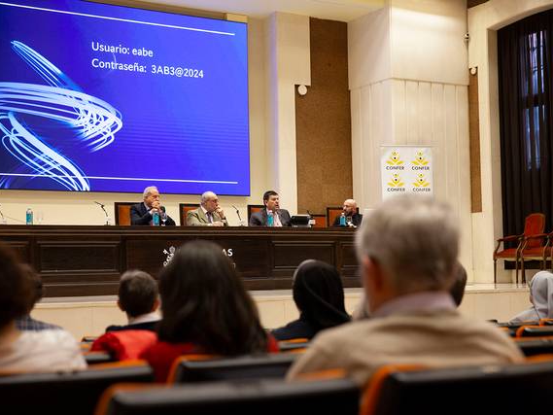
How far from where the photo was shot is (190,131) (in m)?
11.1

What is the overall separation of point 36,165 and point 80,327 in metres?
4.16

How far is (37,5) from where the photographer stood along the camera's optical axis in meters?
10.1

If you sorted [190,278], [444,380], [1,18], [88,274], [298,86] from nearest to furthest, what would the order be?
[444,380] → [190,278] → [88,274] → [1,18] → [298,86]

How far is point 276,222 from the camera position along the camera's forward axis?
9.21 metres

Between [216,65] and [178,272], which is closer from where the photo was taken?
[178,272]

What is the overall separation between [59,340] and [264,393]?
0.85 m

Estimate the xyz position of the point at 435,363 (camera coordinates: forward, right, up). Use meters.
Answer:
(1.41, 0.27, -0.26)

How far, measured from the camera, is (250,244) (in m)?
8.19

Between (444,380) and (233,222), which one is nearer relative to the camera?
(444,380)

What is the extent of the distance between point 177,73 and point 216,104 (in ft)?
2.23

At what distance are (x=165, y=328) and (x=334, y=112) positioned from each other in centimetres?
1044

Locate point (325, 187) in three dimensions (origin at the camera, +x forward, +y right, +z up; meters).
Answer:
(12.02, 0.70, 0.30)

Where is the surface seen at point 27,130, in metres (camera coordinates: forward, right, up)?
(9.96, -2.99, 0.92)

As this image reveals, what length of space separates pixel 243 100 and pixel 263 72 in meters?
0.76

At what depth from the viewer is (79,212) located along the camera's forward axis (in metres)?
10.3

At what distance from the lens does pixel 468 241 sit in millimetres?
12161

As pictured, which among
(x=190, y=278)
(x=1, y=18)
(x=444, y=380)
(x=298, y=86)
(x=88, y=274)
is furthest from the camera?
(x=298, y=86)

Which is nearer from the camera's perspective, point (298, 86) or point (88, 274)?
point (88, 274)

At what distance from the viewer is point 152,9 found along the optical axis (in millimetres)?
11114

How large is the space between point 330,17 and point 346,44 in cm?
48

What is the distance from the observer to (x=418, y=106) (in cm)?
1182

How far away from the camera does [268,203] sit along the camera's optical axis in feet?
30.1
